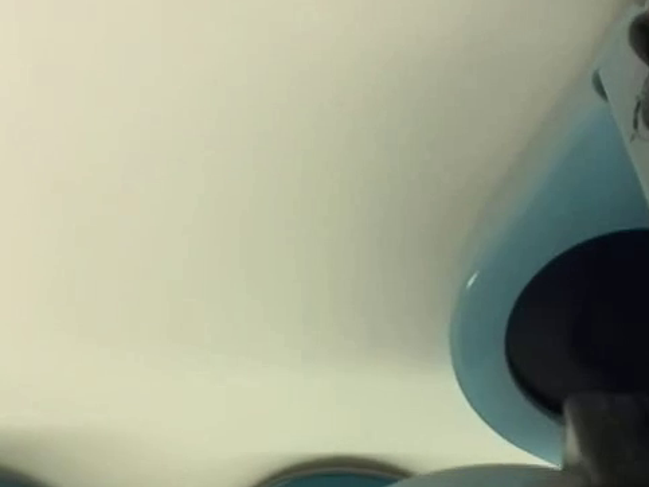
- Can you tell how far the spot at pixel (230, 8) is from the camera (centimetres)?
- About 34.1 cm.
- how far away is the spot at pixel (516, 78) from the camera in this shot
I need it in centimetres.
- About 34.1 cm.
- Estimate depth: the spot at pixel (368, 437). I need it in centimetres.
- About 42.9 cm.
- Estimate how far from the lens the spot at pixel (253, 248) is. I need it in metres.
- About 0.387 m.
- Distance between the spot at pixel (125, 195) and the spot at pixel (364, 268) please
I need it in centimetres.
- About 9.4 cm.
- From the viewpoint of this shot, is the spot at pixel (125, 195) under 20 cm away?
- No.
